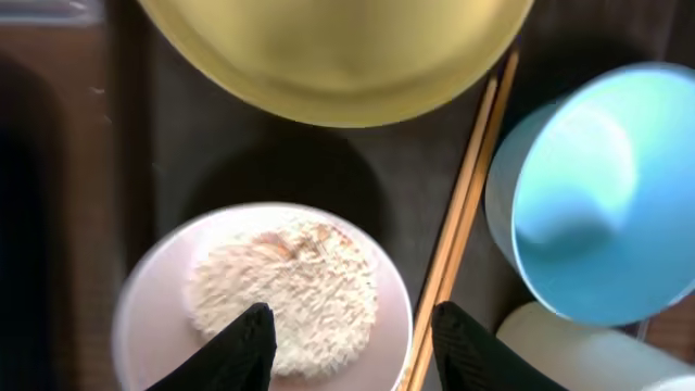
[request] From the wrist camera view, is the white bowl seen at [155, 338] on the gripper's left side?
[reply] yep
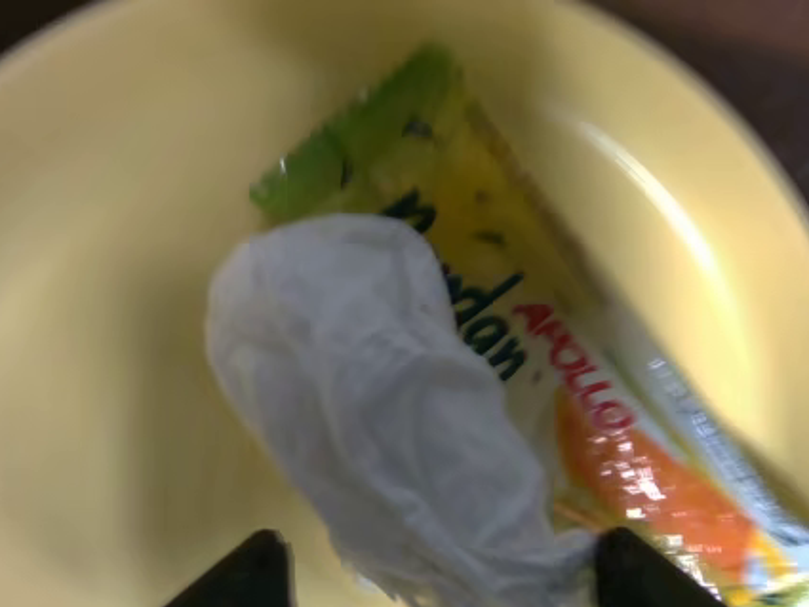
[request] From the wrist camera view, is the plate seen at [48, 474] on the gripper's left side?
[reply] yep
